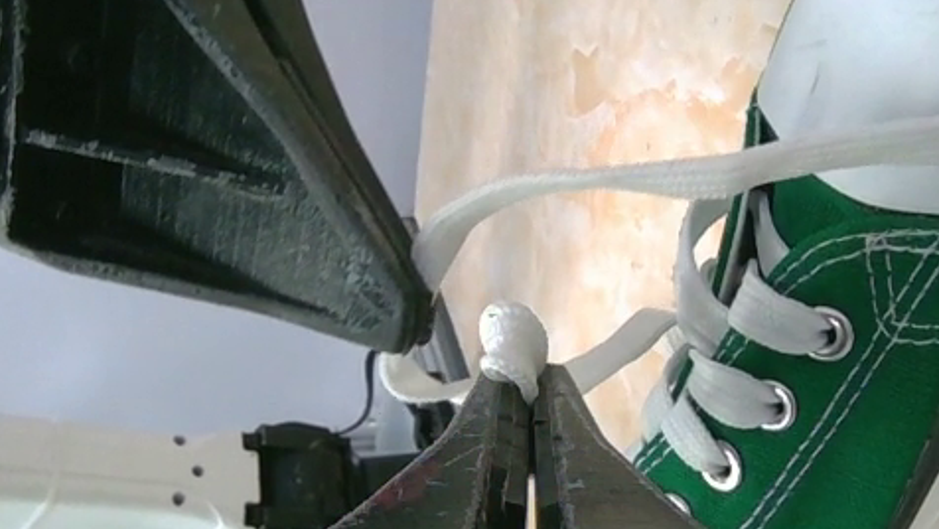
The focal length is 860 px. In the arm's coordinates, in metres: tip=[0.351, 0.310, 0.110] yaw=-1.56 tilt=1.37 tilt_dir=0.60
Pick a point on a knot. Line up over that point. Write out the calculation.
Knot: at (513, 334)
Where the gripper would land: (707, 377)
Offset right in the image: about 0.011 m (measured parallel to the ground, though from here the point appears left of the landing spot)
Offset up in the image: about 0.008 m
Image right, in the arm's axes = (cos(yaw), sin(yaw)) = (cos(-1.56), sin(-1.56)) = (0.011, -1.000)
Image up, in the arm's axes = (-sin(yaw), cos(yaw)) = (1.000, 0.011)
Move = offset right * image right + offset up * image up = 0.011 * (0.011, -1.000) + 0.008 * (1.000, 0.011) = (0.008, -0.011) m
New position = tip + move = (0.351, 0.310) + (0.008, -0.011) = (0.359, 0.299) m
Length of the move = sqrt(0.008^2 + (-0.011)^2) = 0.014 m
Lined up to begin with (within 0.02 m)? 0.014 < 0.02, so yes
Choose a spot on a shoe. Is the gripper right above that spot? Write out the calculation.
Shoe: at (904, 316)
Where the gripper would land: (707, 377)
Offset right in the image: about 0.032 m
Offset up in the image: about 0.012 m
Image right, in the arm's axes = (cos(yaw), sin(yaw)) = (cos(-1.56), sin(-1.56)) = (0.011, -1.000)
Image up, in the arm's axes = (-sin(yaw), cos(yaw)) = (1.000, 0.011)
Move = offset right * image right + offset up * image up = 0.032 * (0.011, -1.000) + 0.012 * (1.000, 0.011) = (0.012, -0.032) m
New position = tip + move = (0.351, 0.310) + (0.012, -0.032) = (0.363, 0.278) m
Length of the move = sqrt(0.012^2 + (-0.032)^2) = 0.034 m
Lined up (within 0.02 m)? 0.034 >= 0.02, so no
